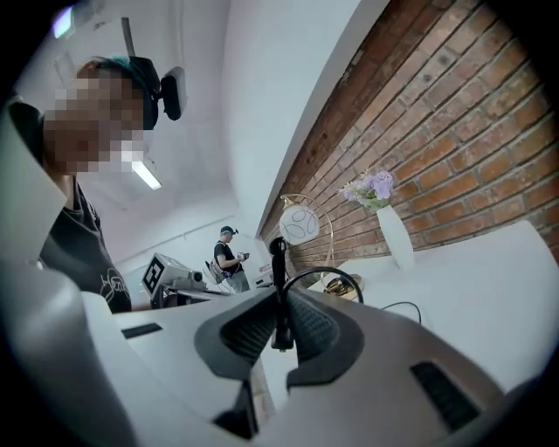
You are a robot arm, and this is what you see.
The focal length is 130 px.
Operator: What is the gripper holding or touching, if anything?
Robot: A thin black object
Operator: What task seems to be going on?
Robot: The gripper seems to be handling a thin black object at a white table.
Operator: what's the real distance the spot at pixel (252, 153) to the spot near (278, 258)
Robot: 1032 millimetres.
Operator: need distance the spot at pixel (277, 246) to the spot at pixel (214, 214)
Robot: 2250 millimetres.
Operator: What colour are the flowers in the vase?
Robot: Light purple
